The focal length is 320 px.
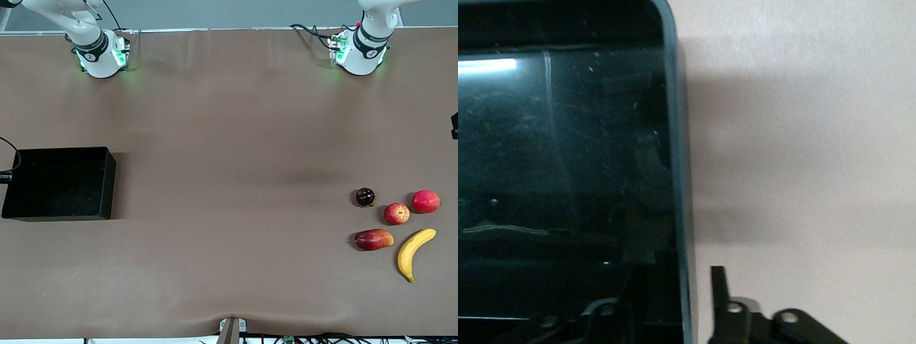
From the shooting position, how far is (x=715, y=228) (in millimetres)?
237

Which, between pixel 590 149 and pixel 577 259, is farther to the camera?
pixel 577 259

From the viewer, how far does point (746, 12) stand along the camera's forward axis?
189 mm

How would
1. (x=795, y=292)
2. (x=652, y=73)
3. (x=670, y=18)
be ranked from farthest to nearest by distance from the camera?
1. (x=795, y=292)
2. (x=652, y=73)
3. (x=670, y=18)

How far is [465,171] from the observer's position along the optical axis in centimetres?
23.3

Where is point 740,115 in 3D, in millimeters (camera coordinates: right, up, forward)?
(36, 37, 209)

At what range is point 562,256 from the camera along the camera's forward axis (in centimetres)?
24.5

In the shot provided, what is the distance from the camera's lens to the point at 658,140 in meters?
0.210

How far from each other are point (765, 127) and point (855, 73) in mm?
65

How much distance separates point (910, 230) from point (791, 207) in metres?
0.088

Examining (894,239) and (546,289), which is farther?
(546,289)

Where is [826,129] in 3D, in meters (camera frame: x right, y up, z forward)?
(0.092, 0.028, 0.204)

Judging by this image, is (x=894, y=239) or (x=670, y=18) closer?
(x=670, y=18)

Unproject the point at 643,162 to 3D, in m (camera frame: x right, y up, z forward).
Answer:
(-0.029, 0.007, 0.215)

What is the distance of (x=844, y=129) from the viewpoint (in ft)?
0.666

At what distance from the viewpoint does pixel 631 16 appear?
129mm

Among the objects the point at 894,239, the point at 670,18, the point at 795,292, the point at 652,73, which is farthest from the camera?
the point at 795,292

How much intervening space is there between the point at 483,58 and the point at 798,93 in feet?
0.668

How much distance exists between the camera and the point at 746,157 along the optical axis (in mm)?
217

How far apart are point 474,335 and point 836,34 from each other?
13.65 inches

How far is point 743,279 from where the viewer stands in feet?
0.817

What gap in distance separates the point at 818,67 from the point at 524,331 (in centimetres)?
20.0

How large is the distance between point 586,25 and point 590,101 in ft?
0.209
